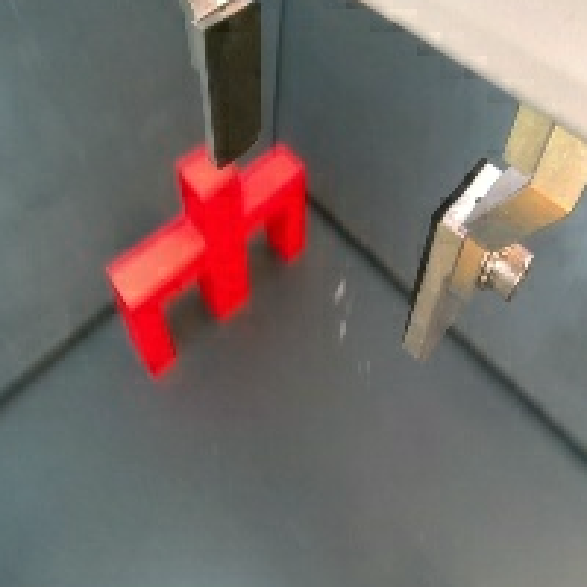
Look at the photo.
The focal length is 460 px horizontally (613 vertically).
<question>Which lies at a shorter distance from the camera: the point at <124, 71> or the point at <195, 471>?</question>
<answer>the point at <195, 471></answer>
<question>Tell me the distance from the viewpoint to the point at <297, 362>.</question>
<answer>353 mm</answer>
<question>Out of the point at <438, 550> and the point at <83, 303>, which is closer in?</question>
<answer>the point at <438, 550></answer>
